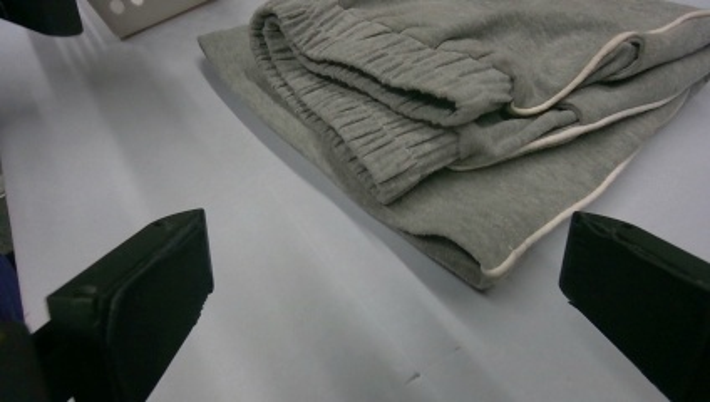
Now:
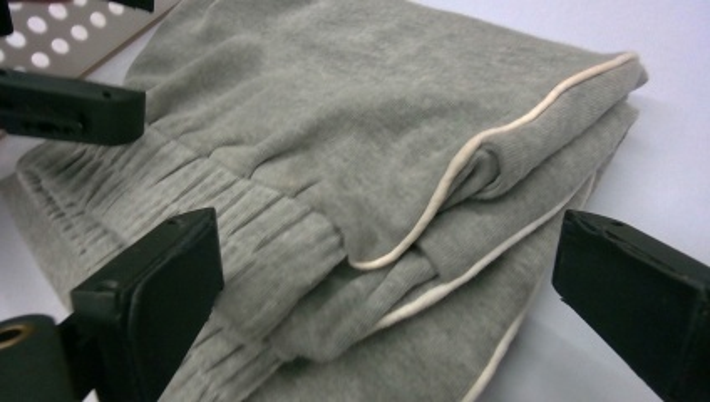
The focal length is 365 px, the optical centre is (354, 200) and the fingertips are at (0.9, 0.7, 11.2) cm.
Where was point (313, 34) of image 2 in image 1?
out of view
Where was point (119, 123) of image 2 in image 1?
out of view
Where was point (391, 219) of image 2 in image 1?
[547, 82]
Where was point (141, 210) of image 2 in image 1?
[358, 48]
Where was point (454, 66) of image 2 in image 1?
[592, 7]
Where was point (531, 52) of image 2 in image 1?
[656, 4]
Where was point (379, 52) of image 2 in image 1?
out of view
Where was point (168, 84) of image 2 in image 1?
out of view
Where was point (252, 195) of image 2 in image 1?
[442, 54]
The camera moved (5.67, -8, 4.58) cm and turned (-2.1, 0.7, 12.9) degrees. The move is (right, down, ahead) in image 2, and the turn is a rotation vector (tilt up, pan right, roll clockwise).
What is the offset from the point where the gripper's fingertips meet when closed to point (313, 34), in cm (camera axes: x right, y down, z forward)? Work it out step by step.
Match in image 1: out of view, so can't triangulate
Estimated depth ≈ 18.3 cm
Right of the camera = (x - centre x) × depth / focal length = (313 - 354) × 18.3 / 365 = -2.1 cm
Down from the camera = (y - centre y) × depth / focal length = (34 - 200) × 18.3 / 365 = -8.3 cm
Offset = (right, down, depth) - fingertips = (-2.1, -8.3, 18.3) - (0.9, 0.7, 11.2) = (-3.0, -9.0, 7.1) cm
Would closing now pinch that exact spot? no
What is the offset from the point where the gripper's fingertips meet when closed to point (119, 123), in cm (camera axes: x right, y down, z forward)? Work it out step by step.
Match in image 1: out of view, so can't triangulate
Estimated depth ≈ 12.4 cm
Right of the camera = (x - centre x) × depth / focal length = (119 - 354) × 12.4 / 365 = -8.0 cm
Down from the camera = (y - centre y) × depth / focal length = (123 - 200) × 12.4 / 365 = -2.6 cm
Offset = (right, down, depth) - fingertips = (-8.0, -2.6, 12.4) - (0.9, 0.7, 11.2) = (-8.9, -3.3, 1.2) cm
Would closing now pinch that exact spot? no
